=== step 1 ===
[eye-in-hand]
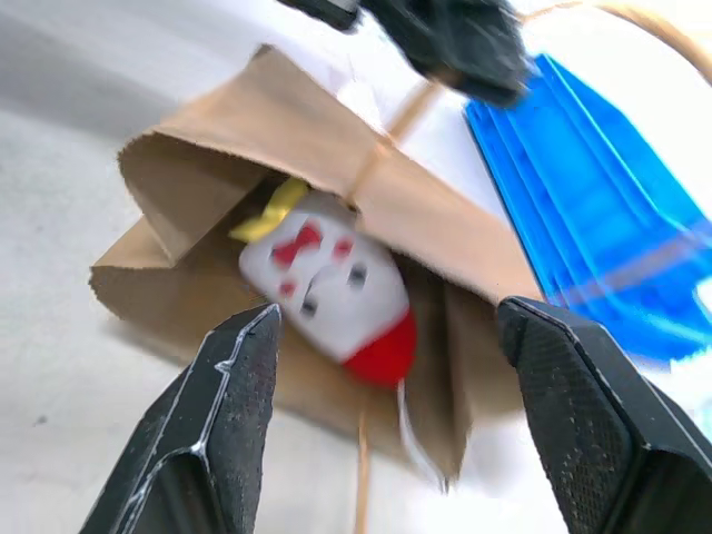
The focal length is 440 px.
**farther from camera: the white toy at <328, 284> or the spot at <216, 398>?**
the white toy at <328, 284>

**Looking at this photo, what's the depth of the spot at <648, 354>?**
42.2cm

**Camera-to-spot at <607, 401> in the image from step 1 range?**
6.4cm

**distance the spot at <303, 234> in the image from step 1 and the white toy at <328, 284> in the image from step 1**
2.3cm

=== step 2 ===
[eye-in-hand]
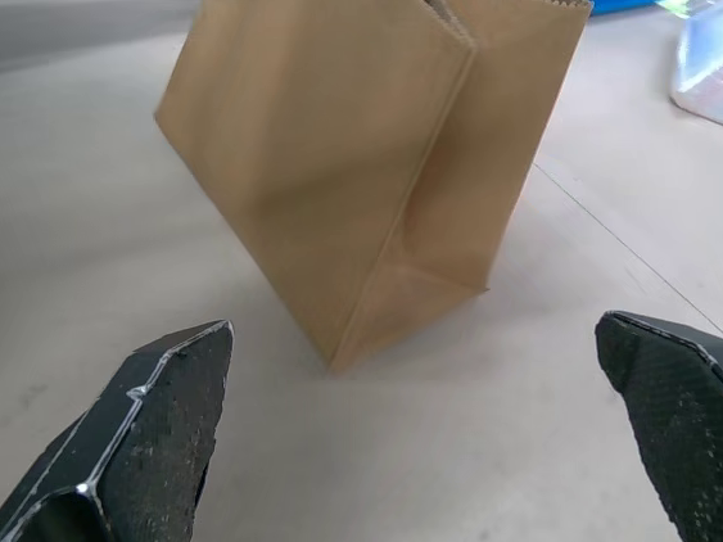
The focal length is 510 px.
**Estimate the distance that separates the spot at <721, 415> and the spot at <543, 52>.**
14.5cm

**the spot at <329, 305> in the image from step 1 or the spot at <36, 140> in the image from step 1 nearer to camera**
the spot at <329, 305> in the image from step 1

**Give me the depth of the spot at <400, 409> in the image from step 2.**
21.8cm

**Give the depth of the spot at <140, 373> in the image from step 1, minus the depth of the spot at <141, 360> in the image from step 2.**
10.0cm

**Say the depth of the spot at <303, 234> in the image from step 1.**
17.5cm

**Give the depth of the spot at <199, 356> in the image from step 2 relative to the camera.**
8.4cm

